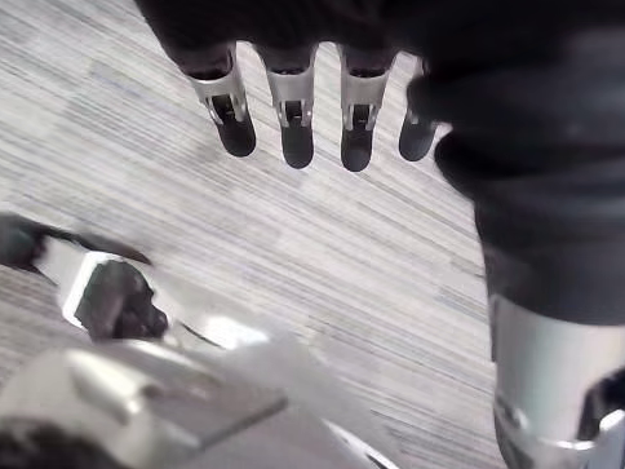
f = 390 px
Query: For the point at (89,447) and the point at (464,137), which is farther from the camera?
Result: The point at (89,447) is the more distant one.
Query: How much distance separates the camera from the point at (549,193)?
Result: Approximately 0.060 meters.
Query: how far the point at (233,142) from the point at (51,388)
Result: Somewhere around 0.106 meters.
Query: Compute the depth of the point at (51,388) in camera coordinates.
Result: 0.127 meters.
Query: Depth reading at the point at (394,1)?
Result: Close to 0.060 meters.
